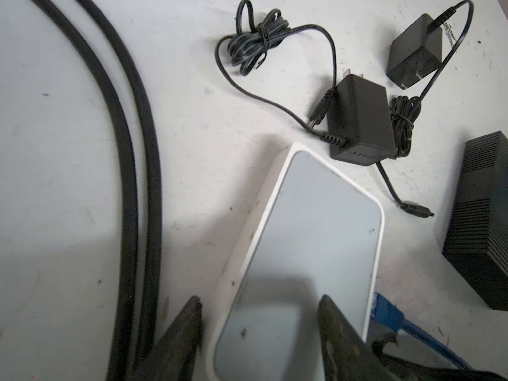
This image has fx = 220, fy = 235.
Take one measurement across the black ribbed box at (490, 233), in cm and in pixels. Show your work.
Real span ≈ 15.0 cm
Edge pixels: (488, 134), (492, 308)
Span in pixels = √((492 - 488)² + (308 - 134)²) = 174 px
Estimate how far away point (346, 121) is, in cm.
14.2
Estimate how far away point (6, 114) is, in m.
0.089
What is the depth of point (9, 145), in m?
0.087
